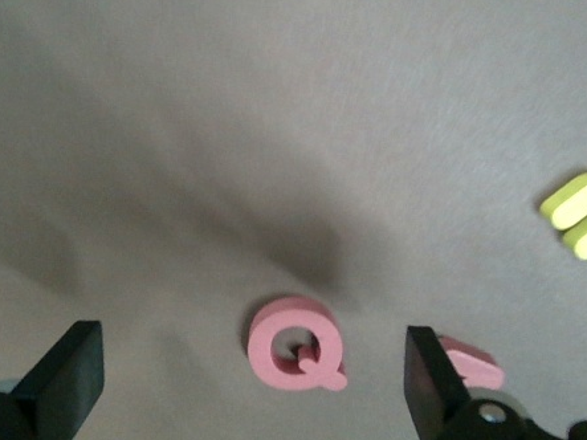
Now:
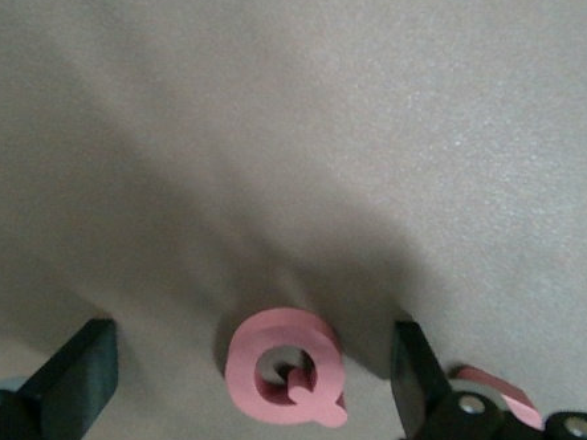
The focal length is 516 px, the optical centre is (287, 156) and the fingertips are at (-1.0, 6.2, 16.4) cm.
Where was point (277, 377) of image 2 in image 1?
[289, 353]
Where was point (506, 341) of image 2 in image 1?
[473, 314]
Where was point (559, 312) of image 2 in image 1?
[513, 288]
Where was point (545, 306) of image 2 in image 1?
[501, 284]
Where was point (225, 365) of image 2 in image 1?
[247, 345]
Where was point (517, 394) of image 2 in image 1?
[485, 357]
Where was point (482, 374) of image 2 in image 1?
[455, 342]
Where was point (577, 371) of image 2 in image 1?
[532, 335]
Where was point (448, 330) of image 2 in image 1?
[425, 308]
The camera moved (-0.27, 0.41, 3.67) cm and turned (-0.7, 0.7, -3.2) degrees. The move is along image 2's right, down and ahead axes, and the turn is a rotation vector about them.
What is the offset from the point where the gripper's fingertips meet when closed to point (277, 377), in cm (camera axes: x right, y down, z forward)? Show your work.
Match in image 1: (289, 353)
Lens distortion: small
Without the rotation = (289, 353) rotated by (0.7, -0.7, 3.2) degrees = (272, 345)
Shift in y = 345 - 377 = -32 px
Pixels from centre = 345 - 156 = 189 px
Depth = (focal length × move down - pixels from centre × move ahead) / shift = (516 × 0.41 - 189 × 3.67) / (-32) = (211.56 - 693.63) / (-32) = -482.07 / (-32) = 15.1 cm
Right of the camera = (x - centre x) × depth / focal length = (277 - 287) × 15.1 / 516 = -0.3 cm
Down from the camera = (y - centre y) × depth / focal length = (377 - 156) × 15.1 / 516 = 6.5 cm
Offset = (right, down, depth) - fingertips = (-0.3, 6.5, 15.1) - (-1.0, 6.2, 16.4) = (0.7, 0.3, -1.3) cm
Between the fingers? yes
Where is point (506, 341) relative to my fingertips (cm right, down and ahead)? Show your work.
Match in image 1: (473, 314)
Lens distortion: small
Without the rotation = (473, 314) rotated by (0.7, -0.7, 3.2) degrees = (456, 316)
Shift in x = 456 - 506 = -50 px
Pixels from centre = 456 - 287 = 169 px
Depth = (focal length × move right - pixels from centre × move ahead) / shift = (516 × (-0.27) - 169 × 3.67) / (-50) = (-139.32 - 620.23) / (-50) = -759.55 / (-50) = 15.2 cm
Right of the camera = (x - centre x) × depth / focal length = (506 - 287) × 15.2 / 516 = 6.5 cm
Down from the camera = (y - centre y) × depth / focal length = (341 - 156) × 15.2 / 516 = 5.4 cm
Offset = (right, down, depth) - fingertips = (6.5, 5.4, 15.2) - (-1.0, 6.2, 16.4) = (7.5, -0.8, -1.2) cm
Between the fingers? no
